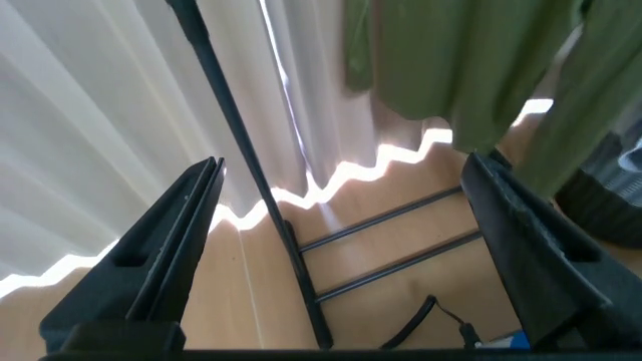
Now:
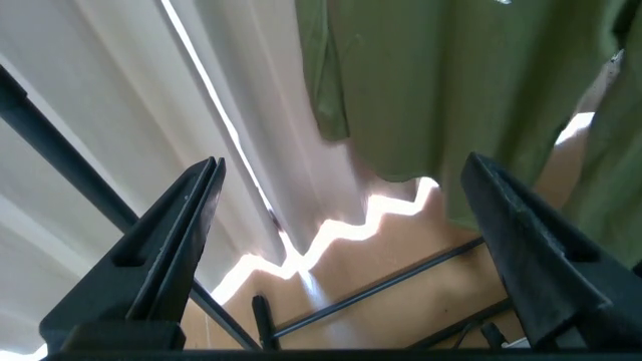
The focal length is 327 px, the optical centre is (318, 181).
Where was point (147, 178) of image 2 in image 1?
[213, 113]
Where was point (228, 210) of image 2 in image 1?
[267, 147]
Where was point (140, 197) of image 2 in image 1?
[209, 127]
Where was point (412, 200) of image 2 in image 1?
[416, 150]
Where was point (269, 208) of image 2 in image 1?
[301, 146]
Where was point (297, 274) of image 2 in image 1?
[316, 204]
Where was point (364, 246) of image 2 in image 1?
[373, 185]
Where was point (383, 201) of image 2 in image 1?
[391, 149]
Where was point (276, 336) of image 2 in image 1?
[301, 251]
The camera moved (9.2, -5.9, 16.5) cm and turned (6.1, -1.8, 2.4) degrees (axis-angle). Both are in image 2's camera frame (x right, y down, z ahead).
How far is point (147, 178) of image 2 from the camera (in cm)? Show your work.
In image 1: (213, 113)
Lens distortion: small
Without the rotation = (213, 113) rotated by (-6.1, 1.8, -2.4) degrees = (224, 153)
Disparity in x = 224 - 147 = 77 px
Pixels from centre = 224 - 318 = -94 px
Depth = (focal length * move right - pixels from centre * move ahead) / disparity = (327 * 9.2 - (-94) * 16.5) / 77 = (3008.4 - (-1551)) / 77 = 4559.4 / 77 = 59.2 cm
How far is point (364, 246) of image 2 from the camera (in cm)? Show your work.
In image 1: (373, 185)
Lens distortion: small
Without the rotation = (373, 185) rotated by (-6.1, 1.8, -2.4) degrees = (385, 218)
Disparity in y = 218 - 246 = -28 px
Pixels from centre = 218 - 181 = 37 px
Depth = (focal length * move down - pixels from centre * move ahead) / disparity = (327 * (-5.9) - 37 * 16.5) / (-28) = (-1929.3 - 610.5) / (-28) = -2539.8 / (-28) = 90.7 cm
